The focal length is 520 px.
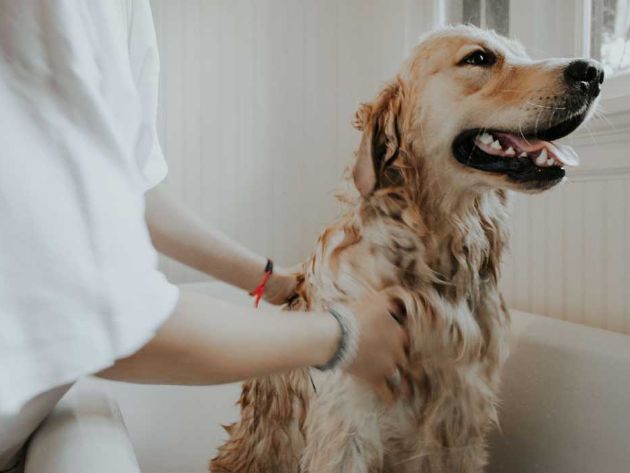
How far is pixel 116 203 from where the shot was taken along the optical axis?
0.36 meters

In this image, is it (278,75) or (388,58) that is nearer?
(388,58)

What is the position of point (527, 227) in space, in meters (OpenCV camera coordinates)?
(0.51, -0.02, 1.23)

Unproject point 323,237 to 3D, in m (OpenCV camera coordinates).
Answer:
(0.01, 0.00, 0.82)

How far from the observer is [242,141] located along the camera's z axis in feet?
6.77

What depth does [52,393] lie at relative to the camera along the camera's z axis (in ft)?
1.77

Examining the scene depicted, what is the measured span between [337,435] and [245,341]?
0.26 meters

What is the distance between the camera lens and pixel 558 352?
3.03 feet

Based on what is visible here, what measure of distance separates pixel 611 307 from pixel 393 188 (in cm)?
62

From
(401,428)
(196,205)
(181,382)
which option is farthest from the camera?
(196,205)

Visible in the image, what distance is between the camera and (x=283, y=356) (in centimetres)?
53

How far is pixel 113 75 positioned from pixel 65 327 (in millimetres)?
189

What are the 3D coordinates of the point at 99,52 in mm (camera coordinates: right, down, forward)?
(-157, -134, 378)

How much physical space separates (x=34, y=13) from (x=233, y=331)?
0.97ft

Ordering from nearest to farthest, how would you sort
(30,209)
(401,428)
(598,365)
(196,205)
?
1. (30,209)
2. (401,428)
3. (598,365)
4. (196,205)

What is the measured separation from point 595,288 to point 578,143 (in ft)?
1.03

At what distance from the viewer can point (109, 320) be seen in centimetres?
34

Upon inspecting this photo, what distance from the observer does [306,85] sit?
207 centimetres

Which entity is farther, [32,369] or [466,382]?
[466,382]

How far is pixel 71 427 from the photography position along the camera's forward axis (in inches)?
21.2

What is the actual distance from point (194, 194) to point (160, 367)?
1.65 m

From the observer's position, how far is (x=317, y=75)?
6.70 feet

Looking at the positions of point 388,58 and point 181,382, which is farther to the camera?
point 388,58
